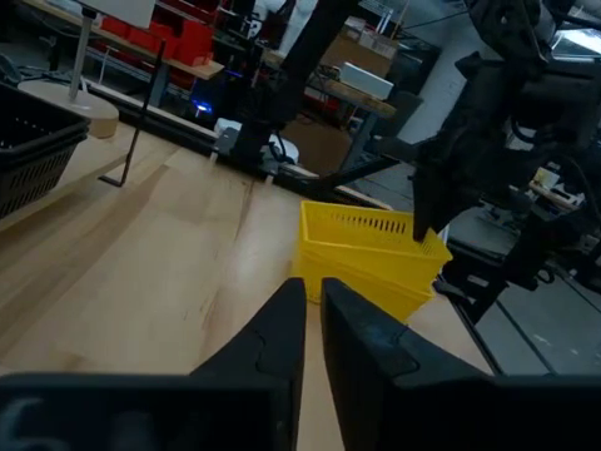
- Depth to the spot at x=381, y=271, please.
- 42.7 centimetres
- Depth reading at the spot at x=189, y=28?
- 241.6 centimetres
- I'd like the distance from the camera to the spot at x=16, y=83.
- 61.0 centimetres
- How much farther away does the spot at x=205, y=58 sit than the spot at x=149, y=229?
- 218.6 centimetres
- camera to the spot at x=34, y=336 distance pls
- 26.5 centimetres
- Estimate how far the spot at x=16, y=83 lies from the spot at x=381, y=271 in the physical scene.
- 62.0 centimetres
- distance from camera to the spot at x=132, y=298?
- 33.8 centimetres
